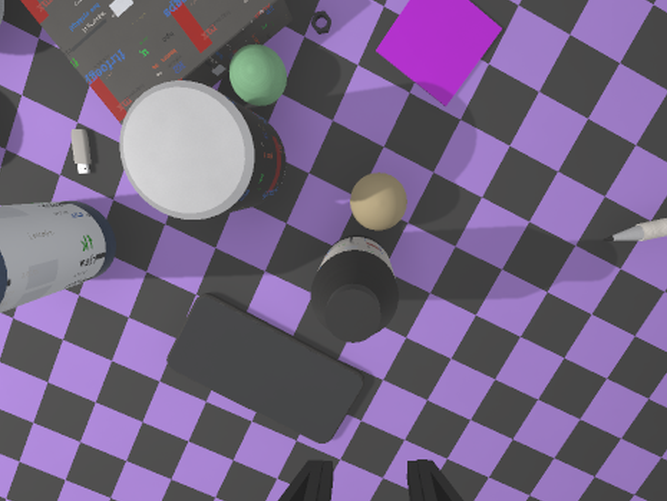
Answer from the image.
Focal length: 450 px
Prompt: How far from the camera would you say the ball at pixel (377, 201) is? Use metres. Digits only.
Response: 0.316

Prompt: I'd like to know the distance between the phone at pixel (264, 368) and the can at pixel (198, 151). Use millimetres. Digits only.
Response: 200

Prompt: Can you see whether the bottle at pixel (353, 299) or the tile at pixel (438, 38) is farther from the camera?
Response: tile

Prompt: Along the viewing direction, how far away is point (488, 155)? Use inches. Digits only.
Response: 13.7

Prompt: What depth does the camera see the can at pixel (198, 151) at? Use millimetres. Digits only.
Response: 253

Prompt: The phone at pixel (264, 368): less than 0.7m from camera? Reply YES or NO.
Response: YES

